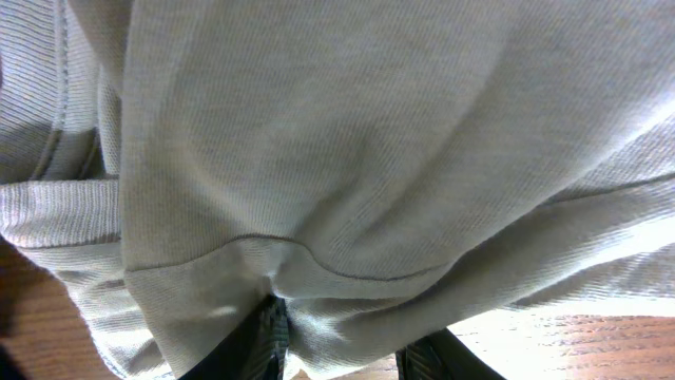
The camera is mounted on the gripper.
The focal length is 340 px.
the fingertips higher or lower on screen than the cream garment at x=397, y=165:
lower
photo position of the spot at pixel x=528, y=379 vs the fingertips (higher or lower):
lower
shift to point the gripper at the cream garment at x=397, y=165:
1.1 cm right; 4.9 cm up
